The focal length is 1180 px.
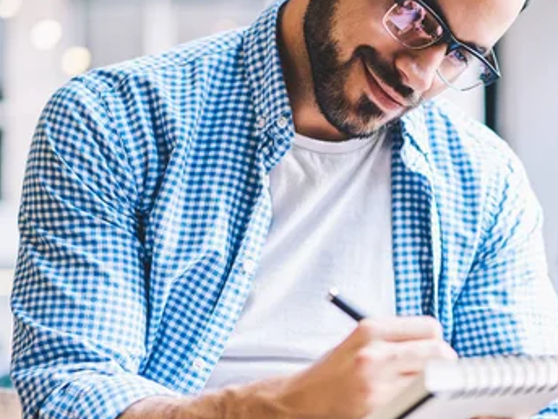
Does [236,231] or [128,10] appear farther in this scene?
[128,10]

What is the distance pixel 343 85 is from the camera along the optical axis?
1467 millimetres

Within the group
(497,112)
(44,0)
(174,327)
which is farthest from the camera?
(44,0)

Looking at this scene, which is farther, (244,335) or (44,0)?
(44,0)

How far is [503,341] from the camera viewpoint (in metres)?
1.50

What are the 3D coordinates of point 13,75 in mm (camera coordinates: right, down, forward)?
(-1183, -597, 5390)

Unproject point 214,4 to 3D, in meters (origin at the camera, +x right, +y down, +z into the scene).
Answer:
(-0.29, -0.94, 5.45)

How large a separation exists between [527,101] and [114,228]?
2.72 m

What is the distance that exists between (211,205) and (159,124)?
12 cm

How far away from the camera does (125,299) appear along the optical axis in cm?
130

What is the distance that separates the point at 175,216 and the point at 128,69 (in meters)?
0.22

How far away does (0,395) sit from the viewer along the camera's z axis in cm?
182

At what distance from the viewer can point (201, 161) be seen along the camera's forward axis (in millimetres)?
1454

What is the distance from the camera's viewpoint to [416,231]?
4.95 ft

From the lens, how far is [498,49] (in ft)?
12.8

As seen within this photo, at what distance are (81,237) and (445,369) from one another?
0.64 m

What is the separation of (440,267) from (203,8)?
411 cm

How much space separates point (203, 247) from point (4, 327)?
4322mm

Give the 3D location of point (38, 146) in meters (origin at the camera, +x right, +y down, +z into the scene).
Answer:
(-0.28, -0.07, 1.40)

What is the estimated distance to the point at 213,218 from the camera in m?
1.42

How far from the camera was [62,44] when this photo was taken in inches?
210

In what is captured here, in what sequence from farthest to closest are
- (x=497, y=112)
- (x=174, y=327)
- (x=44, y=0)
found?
(x=44, y=0)
(x=497, y=112)
(x=174, y=327)

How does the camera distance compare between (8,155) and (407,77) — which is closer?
(407,77)
